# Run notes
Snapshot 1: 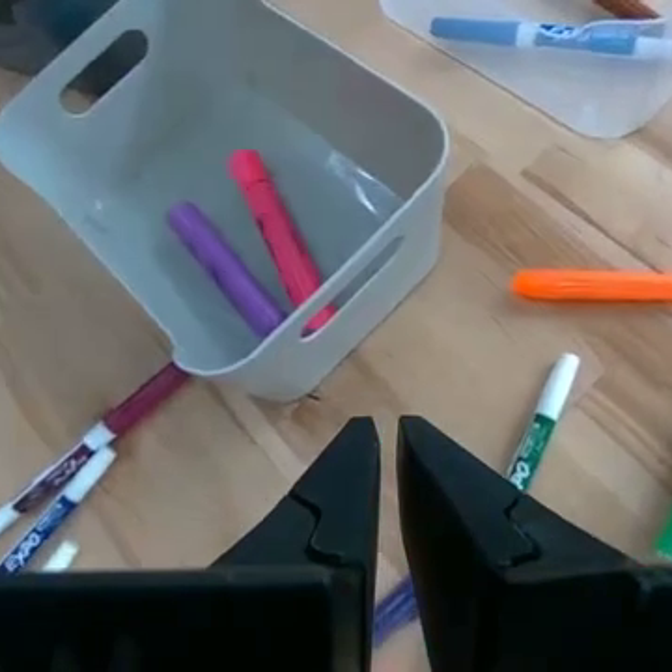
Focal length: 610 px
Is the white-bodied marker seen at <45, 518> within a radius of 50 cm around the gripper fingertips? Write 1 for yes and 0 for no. 1
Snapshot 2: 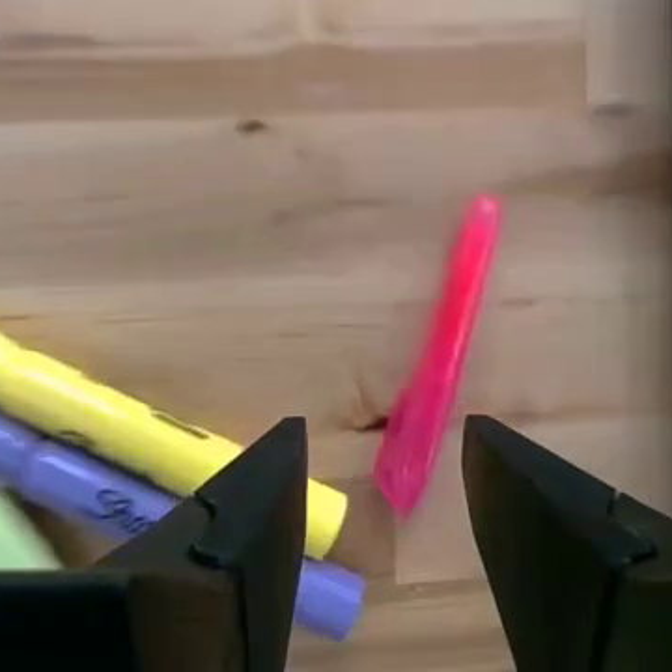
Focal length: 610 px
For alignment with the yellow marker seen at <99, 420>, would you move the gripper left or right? Should be left.
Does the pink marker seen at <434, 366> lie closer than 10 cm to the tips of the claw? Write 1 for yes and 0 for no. 1
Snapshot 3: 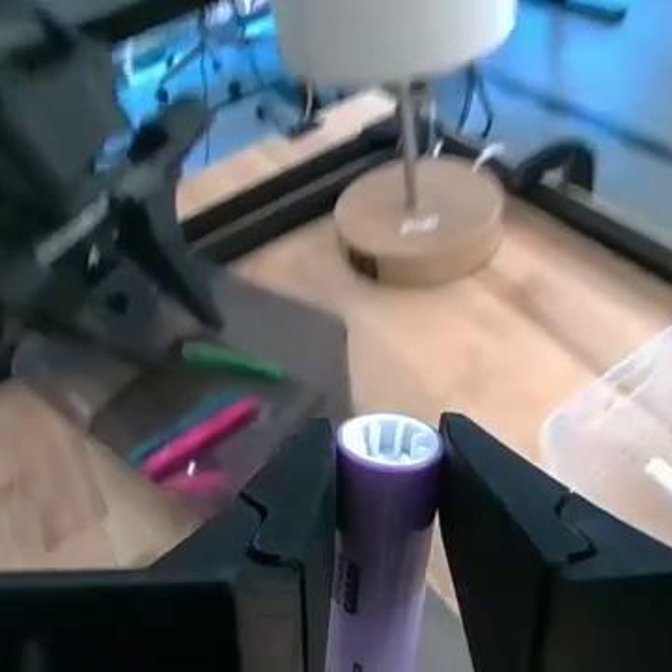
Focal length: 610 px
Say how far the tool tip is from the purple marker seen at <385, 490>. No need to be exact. The purple marker seen at <385, 490> is 2 cm away.
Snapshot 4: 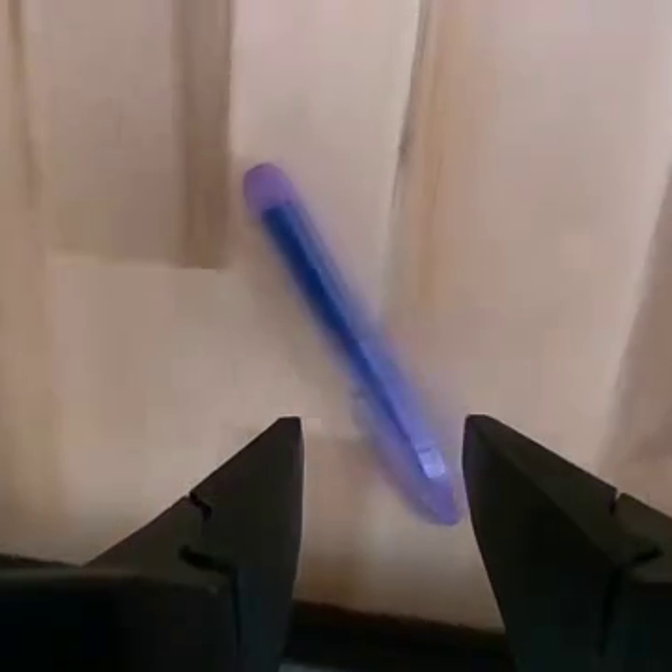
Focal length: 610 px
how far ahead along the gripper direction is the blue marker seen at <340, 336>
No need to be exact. Close to 4 cm.
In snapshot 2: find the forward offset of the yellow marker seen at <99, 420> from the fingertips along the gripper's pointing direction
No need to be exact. Approx. 4 cm.
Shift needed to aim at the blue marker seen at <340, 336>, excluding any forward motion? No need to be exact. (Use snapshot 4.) Jog 1 cm to the left and 0 cm up.
